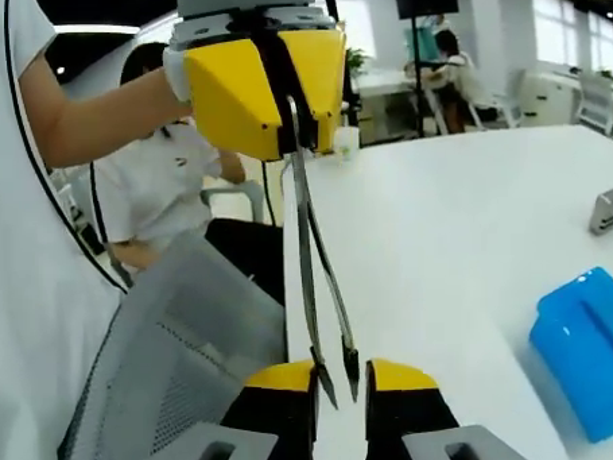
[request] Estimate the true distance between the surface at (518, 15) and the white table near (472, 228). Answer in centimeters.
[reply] Around 428.0 cm, point to point.
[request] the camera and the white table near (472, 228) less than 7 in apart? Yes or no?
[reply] No
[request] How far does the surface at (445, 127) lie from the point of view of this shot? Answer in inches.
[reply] Depth: 80.0 in.
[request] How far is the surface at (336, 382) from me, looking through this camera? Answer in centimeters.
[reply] Looks like 24.9 cm.
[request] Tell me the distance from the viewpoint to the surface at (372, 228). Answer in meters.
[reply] That's 0.438 m.
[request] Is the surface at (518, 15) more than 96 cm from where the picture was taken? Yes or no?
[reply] Yes
